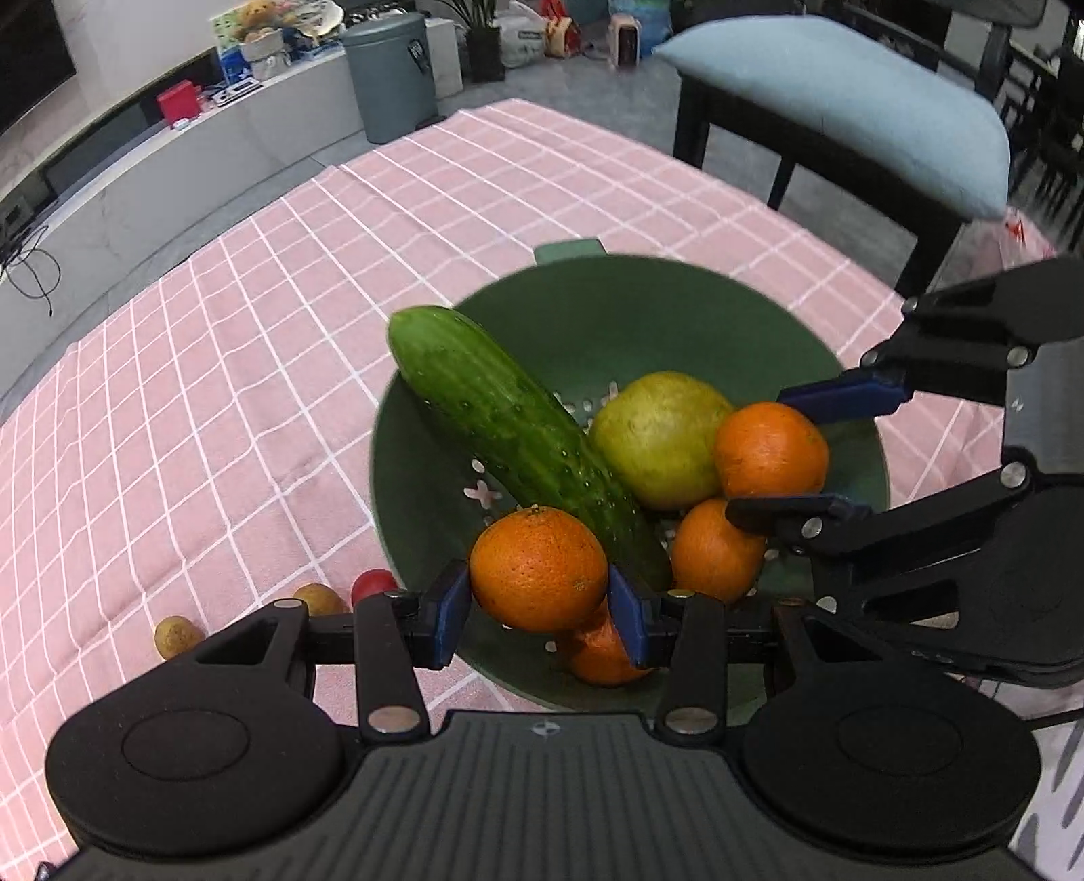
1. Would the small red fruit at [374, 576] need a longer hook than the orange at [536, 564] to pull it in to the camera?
Yes.
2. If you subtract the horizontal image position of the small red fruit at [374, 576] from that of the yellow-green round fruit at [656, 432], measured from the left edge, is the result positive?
Yes.
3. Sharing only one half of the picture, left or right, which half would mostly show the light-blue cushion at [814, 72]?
Right.
